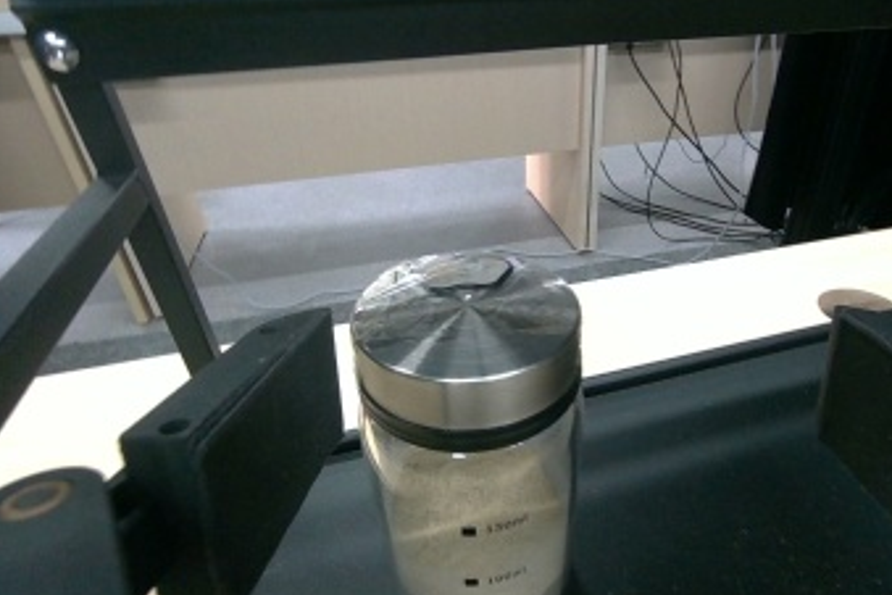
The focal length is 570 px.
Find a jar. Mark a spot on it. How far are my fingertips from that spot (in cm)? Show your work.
Where the fingertips would meet: at (582, 330), depth ≈ 11.4 cm
Jar: at (467, 412), depth ≈ 11.8 cm
Ahead = object depth − fingertip depth = 11.8 − 11.4 = 0.4 cm
Right of the fingertips ≈ -2.3 cm
Down from the fingertips ≈ 1.7 cm
Total distance = √(ahead² + right² + down²) = √(0.4² + (-2.3)² + 1.7²) = 2.9 cm
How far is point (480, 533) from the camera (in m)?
0.136
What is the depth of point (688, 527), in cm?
20.7
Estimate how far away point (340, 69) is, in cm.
131.8
